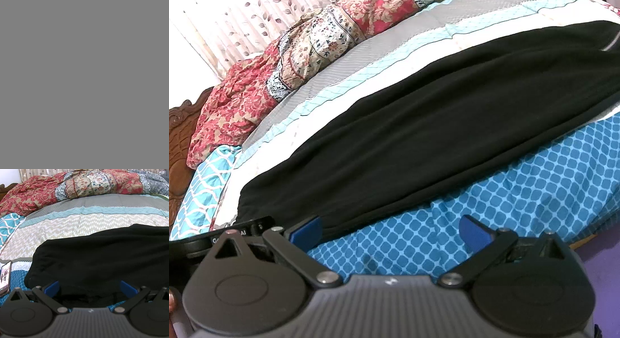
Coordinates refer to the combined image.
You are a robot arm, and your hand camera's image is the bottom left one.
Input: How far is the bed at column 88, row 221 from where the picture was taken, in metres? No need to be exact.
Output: 0.41m.
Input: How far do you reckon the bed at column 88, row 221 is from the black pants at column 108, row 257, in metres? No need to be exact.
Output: 0.23m.
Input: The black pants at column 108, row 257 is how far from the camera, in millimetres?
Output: 240mm.
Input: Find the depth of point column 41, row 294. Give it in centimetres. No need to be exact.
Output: 8cm.
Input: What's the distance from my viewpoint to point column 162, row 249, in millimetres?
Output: 219mm.
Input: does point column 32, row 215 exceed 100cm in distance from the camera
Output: No.
